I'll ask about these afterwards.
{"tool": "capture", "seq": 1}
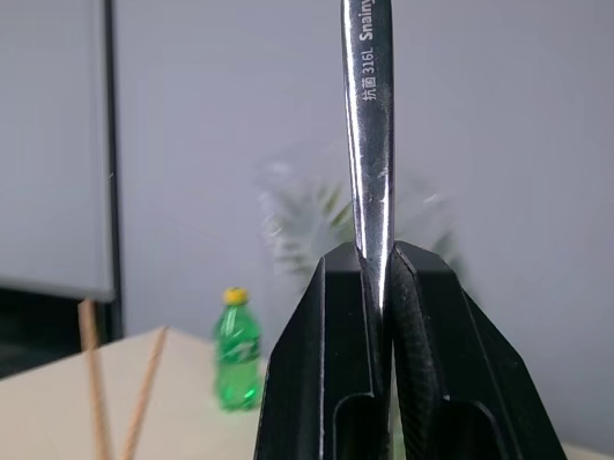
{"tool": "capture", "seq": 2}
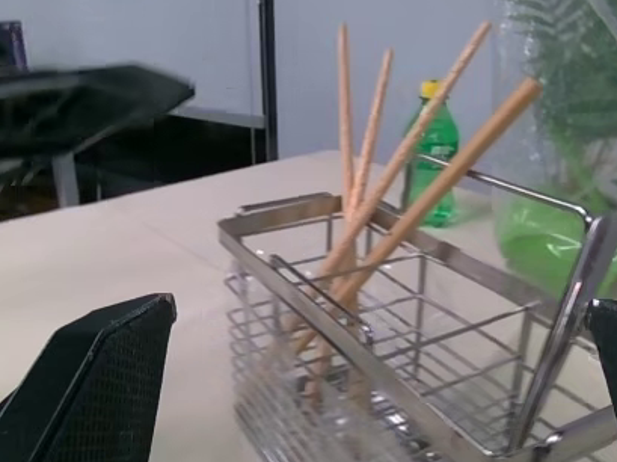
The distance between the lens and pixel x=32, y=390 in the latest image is 6.5 centimeters.
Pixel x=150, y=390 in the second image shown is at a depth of 8.7 centimeters.
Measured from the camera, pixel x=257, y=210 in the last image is 30.5 centimeters away.
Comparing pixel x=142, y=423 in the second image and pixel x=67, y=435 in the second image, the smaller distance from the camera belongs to pixel x=67, y=435 in the second image.
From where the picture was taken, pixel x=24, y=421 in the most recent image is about 6.0 centimeters away.
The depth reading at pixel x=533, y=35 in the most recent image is 42.1 centimeters.
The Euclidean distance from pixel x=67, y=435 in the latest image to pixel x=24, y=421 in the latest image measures 0.5 centimeters.
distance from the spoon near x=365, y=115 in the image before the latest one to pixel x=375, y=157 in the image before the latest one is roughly 1.0 centimeters
